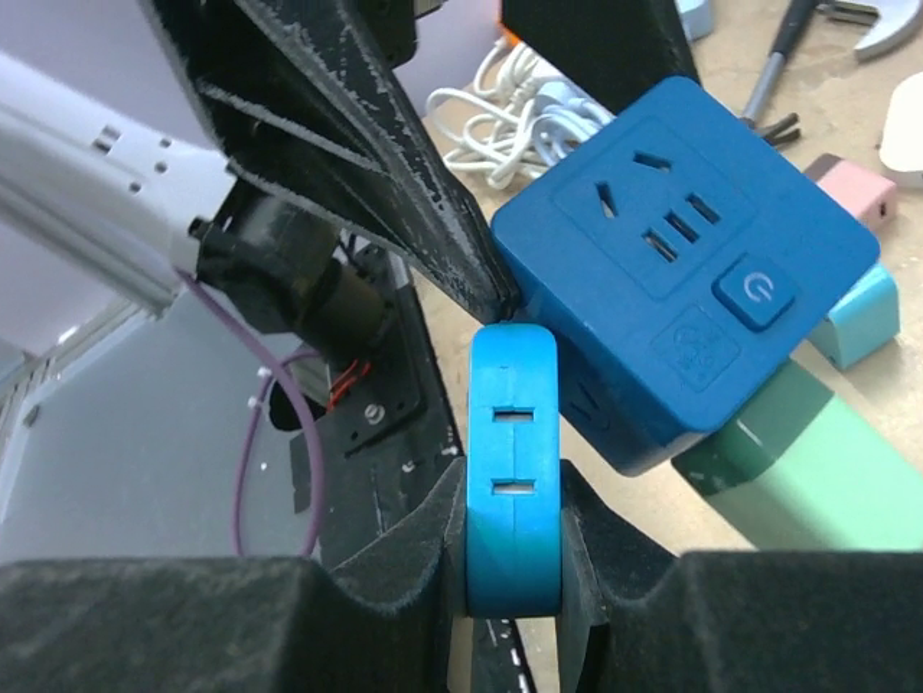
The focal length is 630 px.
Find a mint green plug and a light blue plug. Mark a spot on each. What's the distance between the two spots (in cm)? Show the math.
Mint green plug: at (798, 472), depth ~ 11.5 cm
Light blue plug: at (861, 324), depth ~ 27.2 cm
Offset in the image plane ~ 10.3 cm
Depth offset = 27.2 - 11.5 = 15.7 cm
Straight-line distance = sqrt(offset in the image plane**2 + depth offset**2) = sqrt(10.3**2 + 15.7**2) = 18.8 cm
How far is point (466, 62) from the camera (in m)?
0.649
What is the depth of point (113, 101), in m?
0.590
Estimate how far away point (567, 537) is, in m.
0.093
